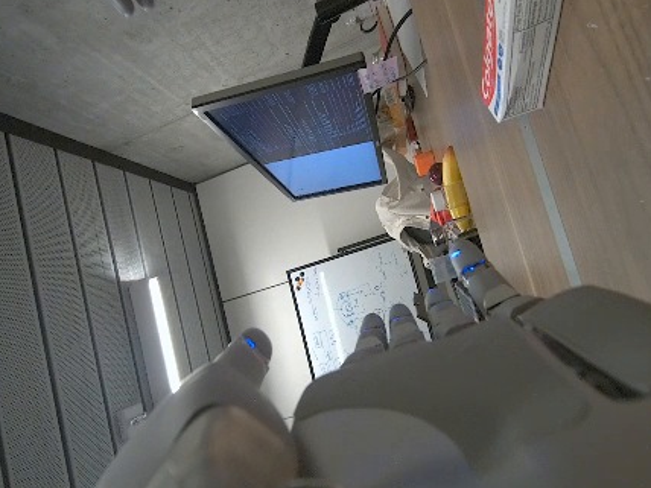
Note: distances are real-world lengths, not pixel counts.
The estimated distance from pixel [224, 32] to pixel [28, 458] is 1.58 metres.
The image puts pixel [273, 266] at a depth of 2.43 metres.
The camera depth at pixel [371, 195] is 2.28 metres.
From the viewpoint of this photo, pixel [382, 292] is 1.97 metres away.
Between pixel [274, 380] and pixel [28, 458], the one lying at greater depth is pixel [274, 380].
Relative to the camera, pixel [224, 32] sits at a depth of 1.34 metres.
